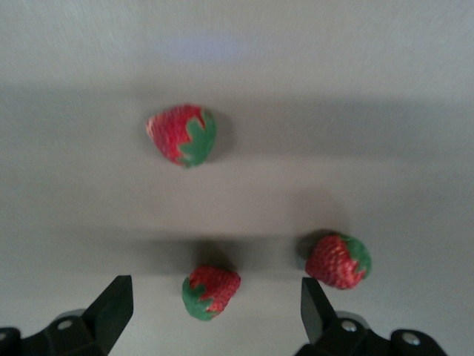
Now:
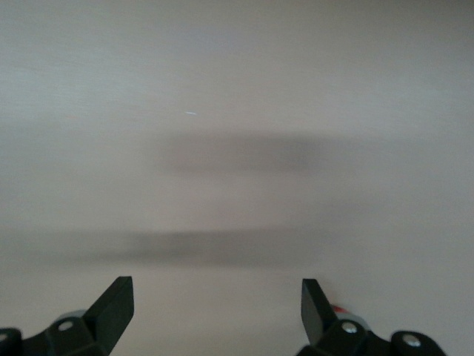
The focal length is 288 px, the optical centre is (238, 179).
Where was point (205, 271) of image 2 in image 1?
out of view
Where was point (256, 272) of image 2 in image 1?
[19, 27]
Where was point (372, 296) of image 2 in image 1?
[256, 100]
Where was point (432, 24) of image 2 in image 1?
out of view
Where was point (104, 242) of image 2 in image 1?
out of view
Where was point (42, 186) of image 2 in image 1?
out of view
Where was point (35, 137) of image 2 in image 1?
out of view
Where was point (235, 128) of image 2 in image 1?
out of view
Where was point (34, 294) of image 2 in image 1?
out of view
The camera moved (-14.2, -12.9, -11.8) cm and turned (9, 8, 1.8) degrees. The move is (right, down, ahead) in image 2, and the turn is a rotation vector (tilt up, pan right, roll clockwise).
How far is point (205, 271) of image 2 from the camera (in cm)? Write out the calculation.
Same point in image 1: out of view, so can't triangulate
Depth by eye ≈ 24.1 cm
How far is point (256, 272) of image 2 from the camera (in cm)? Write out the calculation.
Same point in image 1: (19, 27)
Lens distortion: small
Without the rotation = (19, 27) rotated by (-9, -8, -1.8) degrees = (-38, 74)
Shift in x = -38 - 256 = -294 px
Pixels from centre = -38 - 238 = -276 px
Depth = (focal length · move right - pixels from centre · move ahead) / shift = (288 · (-14.2) - (-276) · (-11.8)) / (-294) = (-4089.6 - 3256.8) / (-294) = -7346.4 / (-294) = 25.0 cm
